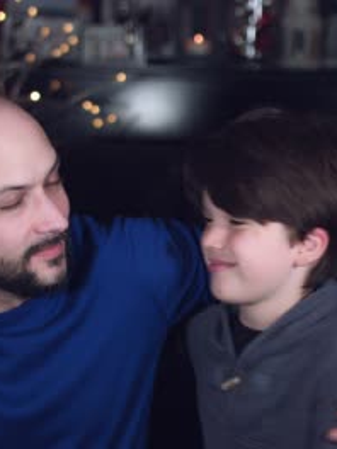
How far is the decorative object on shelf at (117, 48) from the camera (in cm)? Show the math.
Endpoints: (81, 44), (144, 46)
Actual size ≈ 20.2 cm
Size in the image = √((144 − 81)² + (46 − 44)²) = 63 px
Focal length ≈ 970 px
Depth = focal length × actual size ÷ size in the image = 970 × 20.2 ÷ 63 = 311.0 cm
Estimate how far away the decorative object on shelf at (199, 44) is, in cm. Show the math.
Endpoints: (184, 44), (211, 44)
Actual size ≈ 8.9 cm
Size in the image = 211 − 184 = 27 px
Depth = focal length × actual size ÷ size in the image = 970 × 8.9 ÷ 27 = 319.7 cm
